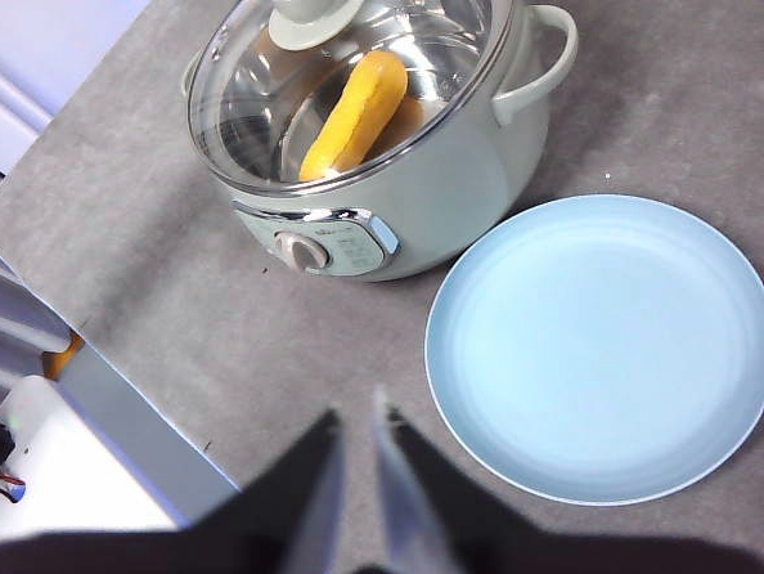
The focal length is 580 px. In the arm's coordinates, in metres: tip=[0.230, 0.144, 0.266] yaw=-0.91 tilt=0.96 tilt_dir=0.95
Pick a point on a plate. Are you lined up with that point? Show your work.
Plate: pixel (597, 348)
Spot straight below the gripper: (518, 559)
Error right in the picture ≈ 0.065 m
Error up in the picture ≈ 0.120 m
Picture right, in the arm's axes = (cos(yaw), sin(yaw)) = (cos(-0.91), sin(-0.91)) = (0.614, -0.790)
Picture up, in the arm's axes = (-sin(yaw), cos(yaw)) = (0.790, 0.614)
Move = error right × picture right + error up × picture up = 0.065 × (0.614, -0.790) + 0.120 × (0.790, 0.614) = (0.135, 0.022) m
New position = tip + move = (0.230, 0.144) + (0.135, 0.022) = (0.365, 0.166) m
Length of the move = √(0.135² + 0.022²) = 0.137 m
Lined up (within 0.02 m)? 0.137 ≥ 0.02, so no
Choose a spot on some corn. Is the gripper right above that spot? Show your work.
Corn: pixel (355, 115)
Spot straight below the gripper: (518, 559)
Error right in the picture ≈ -0.069 m
Error up in the picture ≈ 0.296 m
Picture right, in the arm's axes = (cos(yaw), sin(yaw)) = (cos(-0.91), sin(-0.91)) = (0.614, -0.790)
Picture up, in the arm's axes = (-sin(yaw), cos(yaw)) = (0.790, 0.614)
Move = error right × picture right + error up × picture up = -0.069 × (0.614, -0.790) + 0.296 × (0.790, 0.614) = (0.191, 0.236) m
New position = tip + move = (0.230, 0.144) + (0.191, 0.236) = (0.421, 0.380) m
Length of the move = √(0.191² + 0.236²) = 0.304 m
Lined up (within 0.02 m)? 0.304 ≥ 0.02, so no
